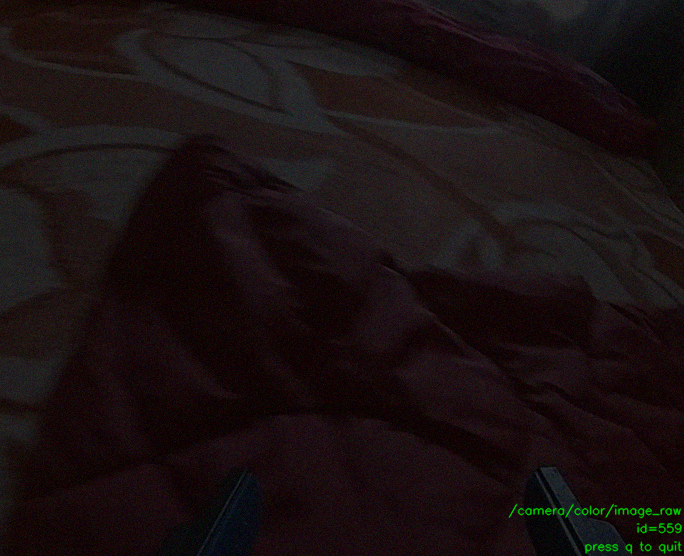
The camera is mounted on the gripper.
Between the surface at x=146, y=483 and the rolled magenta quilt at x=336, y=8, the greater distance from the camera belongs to the rolled magenta quilt at x=336, y=8.
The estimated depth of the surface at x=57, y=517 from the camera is 11 centimetres.
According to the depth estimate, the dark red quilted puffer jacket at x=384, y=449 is 17 centimetres from the camera.
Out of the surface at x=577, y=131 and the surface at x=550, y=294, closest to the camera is the surface at x=550, y=294.
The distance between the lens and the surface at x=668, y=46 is 185 centimetres.
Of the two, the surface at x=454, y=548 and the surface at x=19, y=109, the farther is the surface at x=19, y=109.
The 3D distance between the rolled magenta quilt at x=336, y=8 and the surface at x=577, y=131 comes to 65 centimetres.
